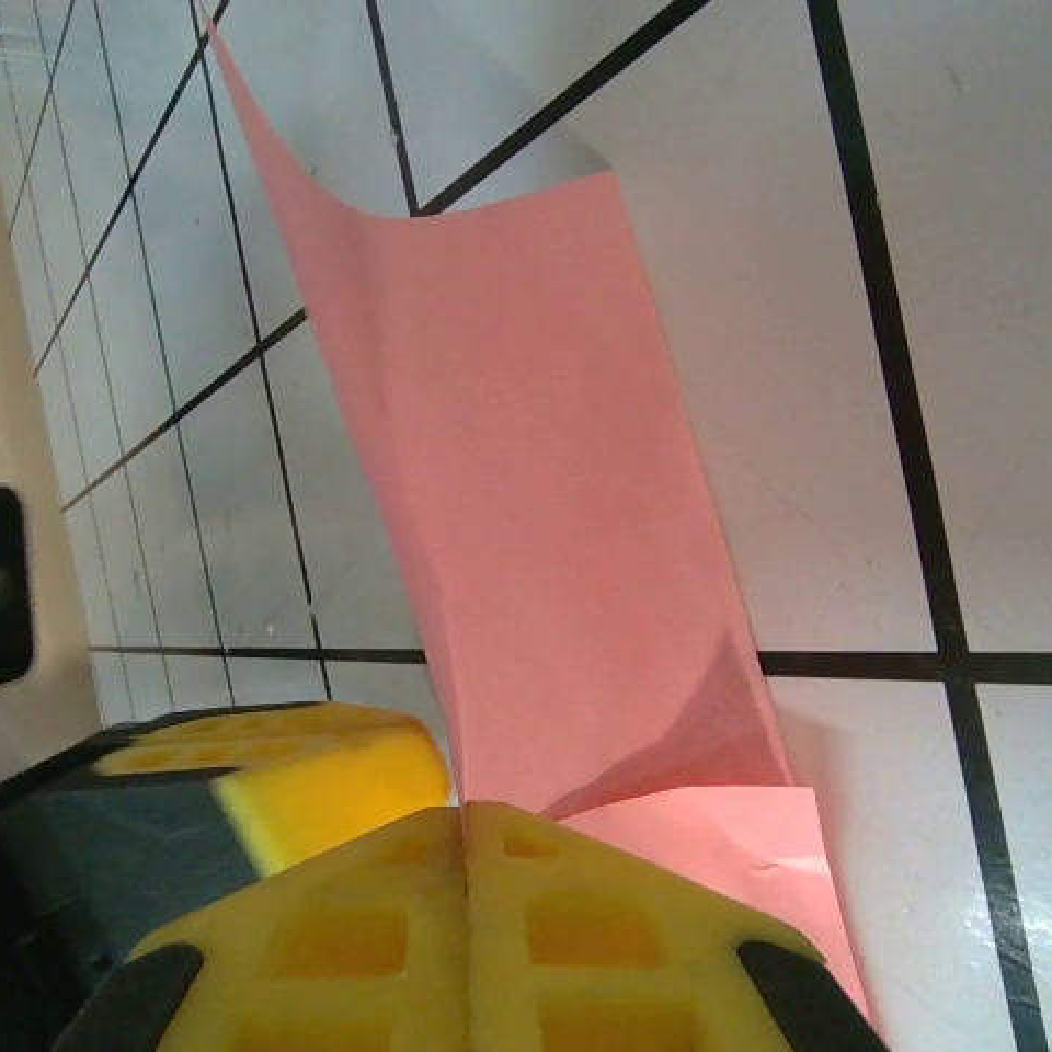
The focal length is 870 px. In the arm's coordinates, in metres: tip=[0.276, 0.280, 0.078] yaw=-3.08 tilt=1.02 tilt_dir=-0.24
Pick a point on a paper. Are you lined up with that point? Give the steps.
Paper: pixel (492, 338)
Going straight down, the gripper lands at: (831, 712)
Gap right in the image ~ -0.054 m
Gap up in the image ~ 0.055 m
Image right, in the arm's axes = (cos(yaw), sin(yaw)) = (cos(-3.08), sin(-3.08)) = (-0.998, -0.062)
Image up, in the arm's axes = (-sin(yaw), cos(yaw)) = (0.062, -0.998)
Move = gap right * image right + gap up * image up = -0.054 * (-0.998, -0.062) + 0.055 * (0.062, -0.998) = (0.057, -0.052) m
Target = tip + move = (0.276, 0.280) + (0.057, -0.052) = (0.333, 0.228) m
Length of the move = sqrt(0.057**2 + (-0.052)**2) = 0.077 m
Lined up (within 0.02 m)? 0.077 >= 0.02, so no
